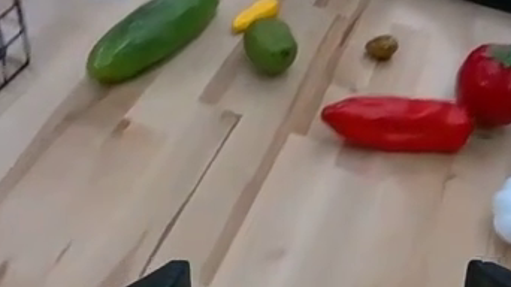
Q1. Which of the red pepper @ <383, 123> or the tomato @ <499, 73> would come nearer the other if slid rightward in the camera's view?
A1. the red pepper

Q2. After the tomato @ <499, 73> and the red pepper @ <383, 123> trade places, the red pepper @ <383, 123> ends up on which side of where it started in the image, right or left?
A2. right

